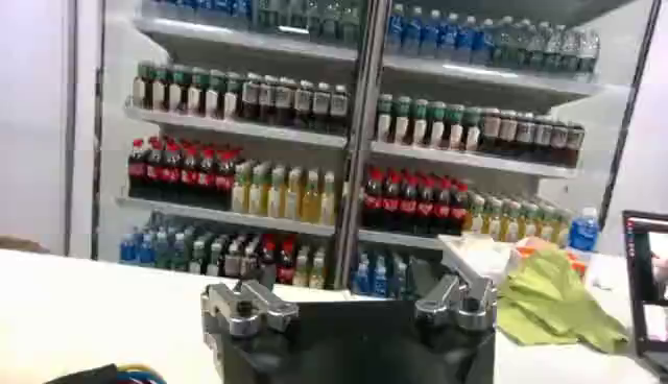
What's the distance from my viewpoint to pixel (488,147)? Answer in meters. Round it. ~1.4 meters
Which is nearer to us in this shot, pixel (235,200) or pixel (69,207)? pixel (235,200)
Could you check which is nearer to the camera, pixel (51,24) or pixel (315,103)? pixel (315,103)
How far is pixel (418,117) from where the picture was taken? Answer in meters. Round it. ~1.4 meters
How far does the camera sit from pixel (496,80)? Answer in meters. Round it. ~1.4 meters
